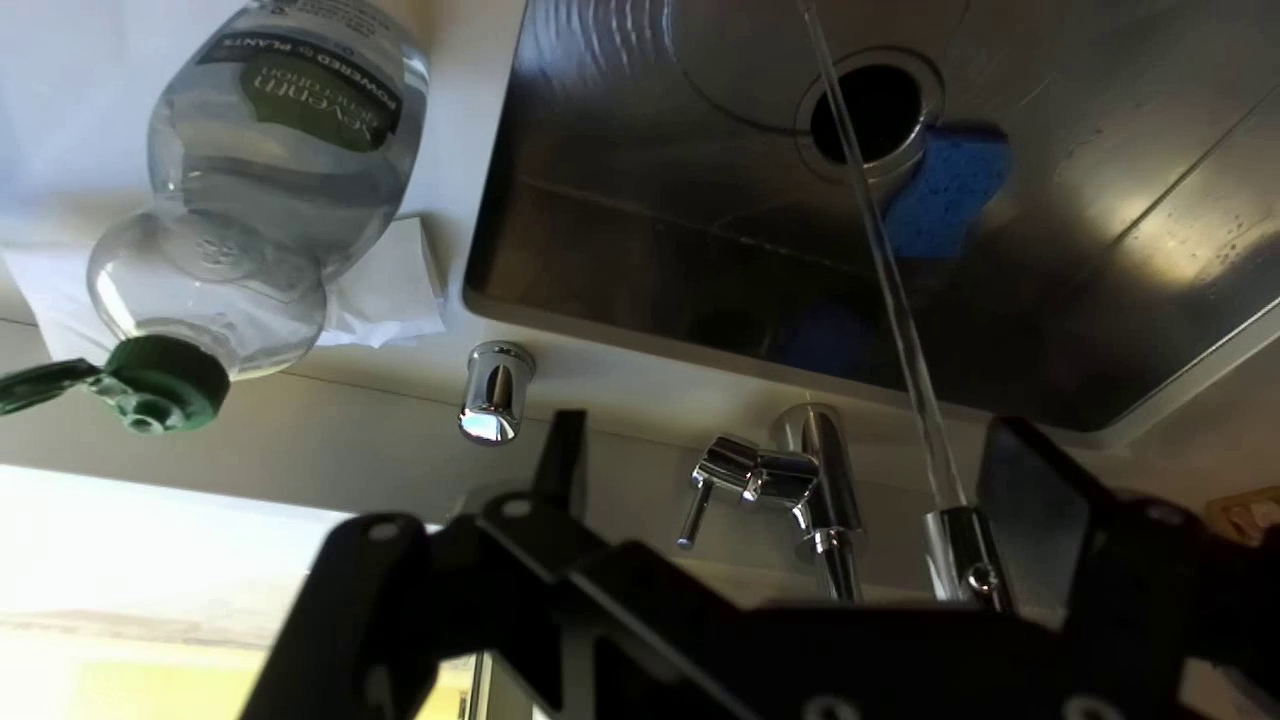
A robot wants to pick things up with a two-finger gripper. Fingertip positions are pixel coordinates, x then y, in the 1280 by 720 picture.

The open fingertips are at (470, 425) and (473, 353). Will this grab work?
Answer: Yes

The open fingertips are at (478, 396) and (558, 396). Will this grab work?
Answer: No

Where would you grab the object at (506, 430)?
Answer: [[447, 386], [540, 397]]

